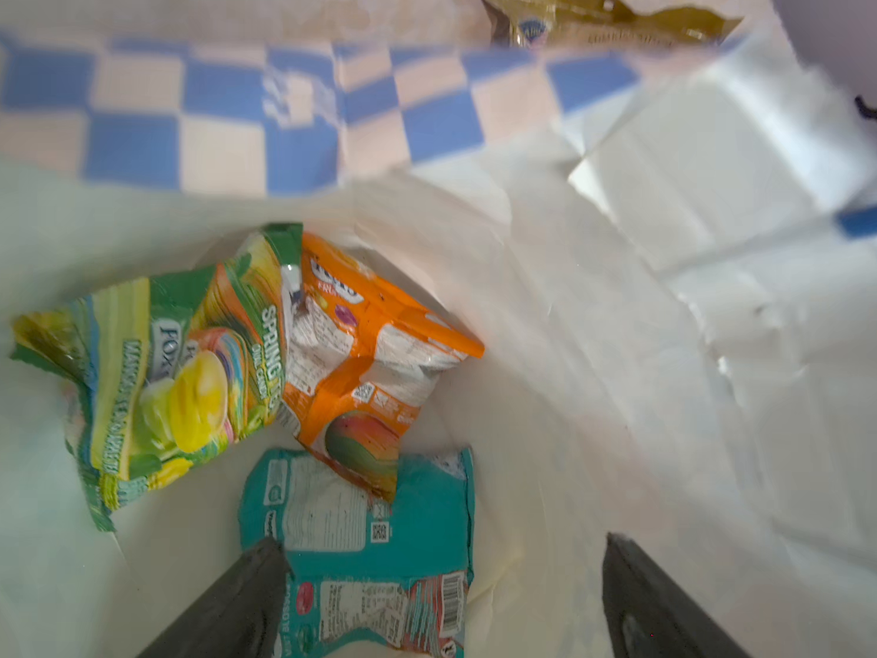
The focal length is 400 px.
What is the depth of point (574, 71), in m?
0.066
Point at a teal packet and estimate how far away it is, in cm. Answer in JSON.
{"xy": [380, 561], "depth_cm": 26.2}
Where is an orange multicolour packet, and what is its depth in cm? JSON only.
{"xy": [372, 349], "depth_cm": 25.6}
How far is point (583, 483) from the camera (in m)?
0.202
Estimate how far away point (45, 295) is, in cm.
14.4
